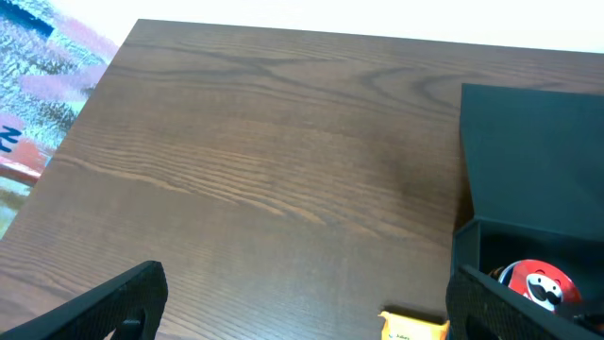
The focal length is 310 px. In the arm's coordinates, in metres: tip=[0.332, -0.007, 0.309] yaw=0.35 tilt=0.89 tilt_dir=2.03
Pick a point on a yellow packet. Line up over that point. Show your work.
Yellow packet: at (403, 327)
Spot straight below the gripper: (336, 302)
Error right in the picture ≈ 0.075 m
Error up in the picture ≈ -0.026 m
Picture right, in the arm's axes = (cos(yaw), sin(yaw)) = (cos(0.35), sin(0.35)) = (0.939, 0.343)
Picture up, in the arm's axes = (-sin(yaw), cos(yaw)) = (-0.343, 0.939)
Move = error right × picture right + error up × picture up = 0.075 × (0.939, 0.343) + (-0.026) × (-0.343, 0.939) = (0.079, 0.001) m
Target = tip + move = (0.332, -0.007) + (0.079, 0.001) = (0.411, -0.006) m
Length of the move = √(0.079² + 0.001²) = 0.079 m
Lined up before moving (within 0.02 m)? 0.079 ≥ 0.02, so no
